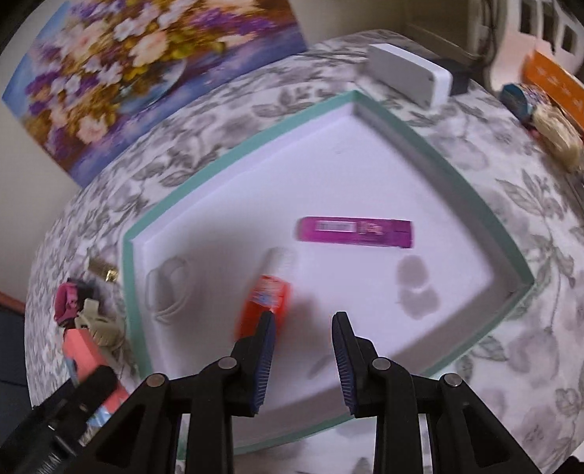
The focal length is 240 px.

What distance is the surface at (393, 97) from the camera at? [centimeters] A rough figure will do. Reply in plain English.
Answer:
Seen from the camera, the surface at (393, 97) lies at a depth of 23 centimetres.
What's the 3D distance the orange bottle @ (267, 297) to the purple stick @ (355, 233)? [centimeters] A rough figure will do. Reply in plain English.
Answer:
Going straight from the orange bottle @ (267, 297) to the purple stick @ (355, 233) covers 7 centimetres.
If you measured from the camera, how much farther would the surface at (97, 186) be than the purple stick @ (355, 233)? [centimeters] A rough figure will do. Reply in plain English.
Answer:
The difference in camera distance, the surface at (97, 186) minus the purple stick @ (355, 233), is 22 centimetres.
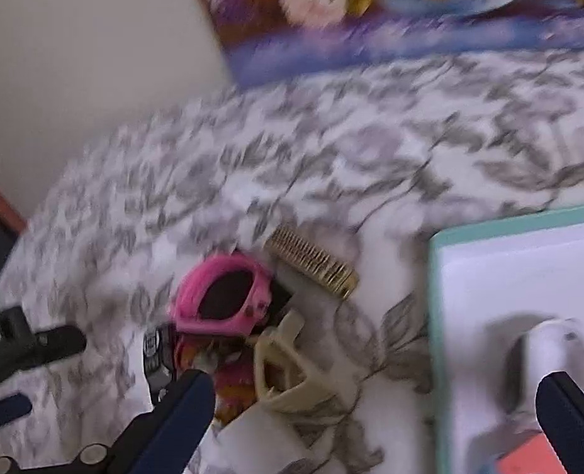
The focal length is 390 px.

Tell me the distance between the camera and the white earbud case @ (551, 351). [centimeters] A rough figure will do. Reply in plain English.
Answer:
The white earbud case @ (551, 351) lies at roughly 16 centimetres from the camera.
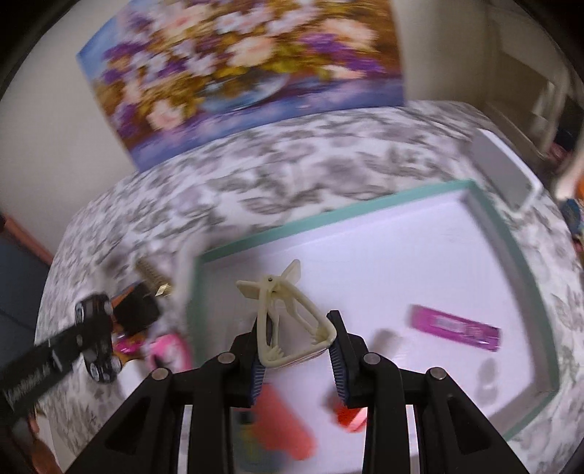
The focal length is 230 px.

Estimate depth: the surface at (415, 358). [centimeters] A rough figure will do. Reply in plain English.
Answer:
The surface at (415, 358) is at a depth of 14 centimetres.
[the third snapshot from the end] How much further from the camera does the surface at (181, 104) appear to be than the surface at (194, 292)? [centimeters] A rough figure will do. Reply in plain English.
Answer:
How much farther the surface at (181, 104) is than the surface at (194, 292) from the camera: 17 centimetres.
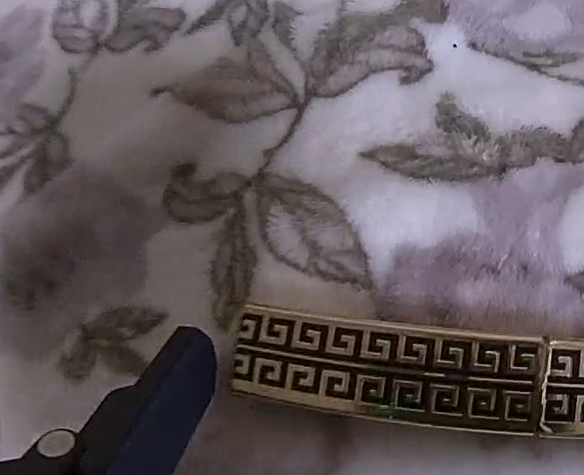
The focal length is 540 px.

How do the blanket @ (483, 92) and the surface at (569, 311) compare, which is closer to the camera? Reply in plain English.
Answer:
Comparing how far the blanket @ (483, 92) and the surface at (569, 311) are from the camera, the nearer is the surface at (569, 311).
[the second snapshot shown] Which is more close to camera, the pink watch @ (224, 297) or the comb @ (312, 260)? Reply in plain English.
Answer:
The pink watch @ (224, 297) and the comb @ (312, 260) differ in depth, and the closer of them is the pink watch.
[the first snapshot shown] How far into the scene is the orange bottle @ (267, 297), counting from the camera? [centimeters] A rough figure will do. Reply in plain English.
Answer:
The depth of the orange bottle @ (267, 297) is 15 centimetres.
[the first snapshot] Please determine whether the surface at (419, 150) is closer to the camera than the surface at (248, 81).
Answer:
Yes
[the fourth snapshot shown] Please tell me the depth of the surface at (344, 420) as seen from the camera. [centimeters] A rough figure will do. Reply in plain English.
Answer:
Along the camera's viewing axis, the surface at (344, 420) is 12 centimetres out.
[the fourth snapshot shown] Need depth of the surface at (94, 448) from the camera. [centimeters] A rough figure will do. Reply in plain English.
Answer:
From where the picture was taken, the surface at (94, 448) is about 8 centimetres away.
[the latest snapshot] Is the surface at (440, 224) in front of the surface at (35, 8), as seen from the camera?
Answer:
Yes
